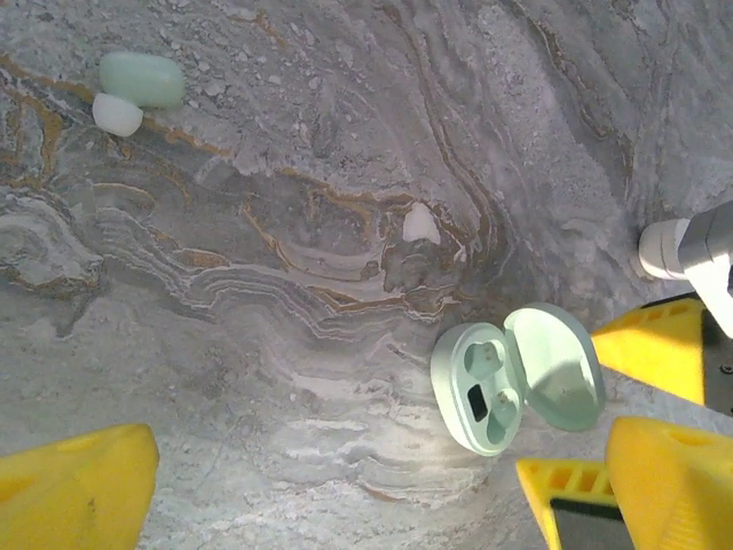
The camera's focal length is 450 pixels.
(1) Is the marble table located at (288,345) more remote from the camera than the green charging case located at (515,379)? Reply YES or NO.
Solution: NO
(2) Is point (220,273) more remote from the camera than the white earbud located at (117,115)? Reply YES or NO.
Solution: YES
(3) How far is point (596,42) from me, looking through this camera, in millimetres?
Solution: about 289 millimetres
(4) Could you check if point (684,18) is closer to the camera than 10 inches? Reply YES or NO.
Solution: NO
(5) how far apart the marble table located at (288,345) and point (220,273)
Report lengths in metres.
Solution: about 0.03 metres
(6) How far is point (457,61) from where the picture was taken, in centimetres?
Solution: about 21 centimetres
